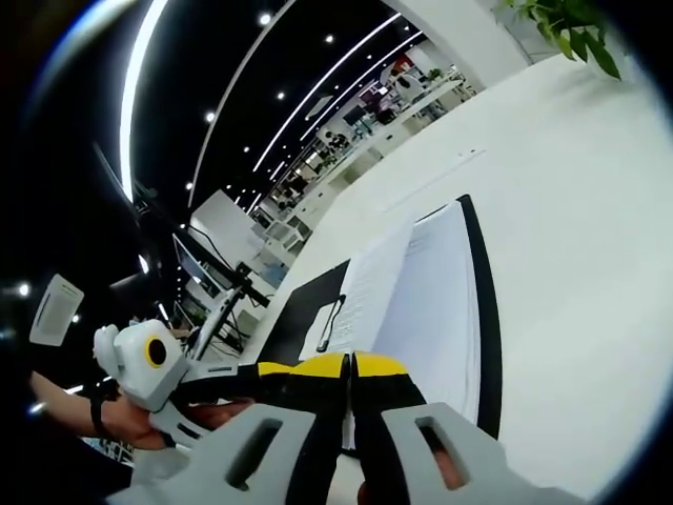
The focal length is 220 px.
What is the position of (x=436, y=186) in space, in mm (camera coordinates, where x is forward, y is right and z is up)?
(368, 168, 129)

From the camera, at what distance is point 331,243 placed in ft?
2.044

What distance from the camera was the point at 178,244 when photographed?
534 mm

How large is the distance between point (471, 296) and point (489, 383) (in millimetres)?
79

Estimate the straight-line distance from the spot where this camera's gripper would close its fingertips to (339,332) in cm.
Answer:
15.7

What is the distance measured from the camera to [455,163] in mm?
370

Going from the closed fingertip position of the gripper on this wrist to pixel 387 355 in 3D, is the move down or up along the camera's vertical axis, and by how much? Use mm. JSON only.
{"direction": "down", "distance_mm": 28}

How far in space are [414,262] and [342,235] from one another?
0.361 meters

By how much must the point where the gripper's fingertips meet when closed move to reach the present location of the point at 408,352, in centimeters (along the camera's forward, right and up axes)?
(4.7, 5.0, -2.0)

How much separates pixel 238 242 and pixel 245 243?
16.2cm

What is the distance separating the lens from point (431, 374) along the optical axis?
0.461 ft

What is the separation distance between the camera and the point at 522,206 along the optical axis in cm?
17.9

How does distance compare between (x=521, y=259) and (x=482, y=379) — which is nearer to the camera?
(x=482, y=379)

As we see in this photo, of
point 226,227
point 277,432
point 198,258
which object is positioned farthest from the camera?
point 226,227

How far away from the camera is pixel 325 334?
0.982 ft

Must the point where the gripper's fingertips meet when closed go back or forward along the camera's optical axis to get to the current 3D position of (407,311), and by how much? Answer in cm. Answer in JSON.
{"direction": "forward", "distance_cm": 8.6}

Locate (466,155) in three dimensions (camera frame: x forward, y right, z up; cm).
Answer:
(35.7, 23.9, 20.1)

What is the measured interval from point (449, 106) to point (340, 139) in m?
2.843

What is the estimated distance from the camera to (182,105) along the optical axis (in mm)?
1828

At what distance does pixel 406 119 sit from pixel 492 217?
87.98 inches

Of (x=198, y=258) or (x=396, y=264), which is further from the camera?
(x=198, y=258)

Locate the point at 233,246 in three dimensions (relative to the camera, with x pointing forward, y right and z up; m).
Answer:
(4.163, -2.271, 0.224)

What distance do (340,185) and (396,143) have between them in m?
1.015

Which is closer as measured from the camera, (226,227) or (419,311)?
(419,311)

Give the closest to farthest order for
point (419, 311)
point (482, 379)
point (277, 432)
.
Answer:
point (277, 432), point (482, 379), point (419, 311)

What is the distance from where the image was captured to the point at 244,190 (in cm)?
516.7

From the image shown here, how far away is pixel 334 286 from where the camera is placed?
0.411 metres
